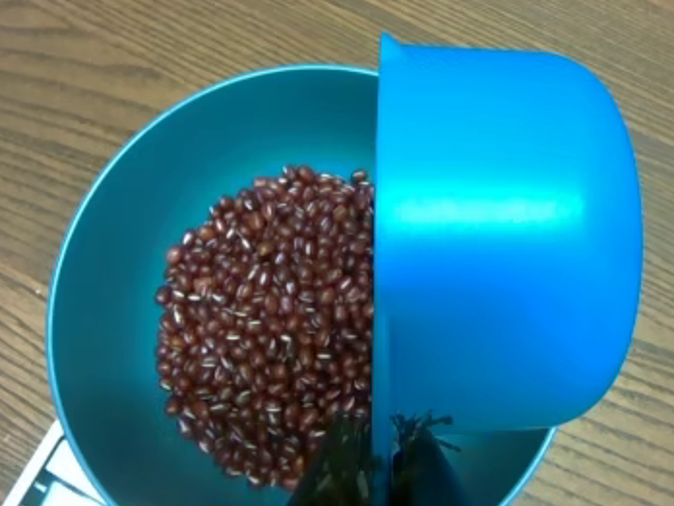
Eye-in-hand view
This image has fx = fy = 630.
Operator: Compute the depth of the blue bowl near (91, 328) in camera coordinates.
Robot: I'd say 22.0 cm.
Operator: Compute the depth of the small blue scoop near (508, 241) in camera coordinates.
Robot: I'd say 9.8 cm.
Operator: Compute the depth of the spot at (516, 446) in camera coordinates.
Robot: I'd say 20.1 cm.
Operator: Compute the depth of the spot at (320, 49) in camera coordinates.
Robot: I'd say 33.5 cm.
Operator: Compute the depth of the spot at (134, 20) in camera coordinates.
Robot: I'd say 33.9 cm.
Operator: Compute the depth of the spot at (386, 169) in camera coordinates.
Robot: I'd say 10.0 cm.
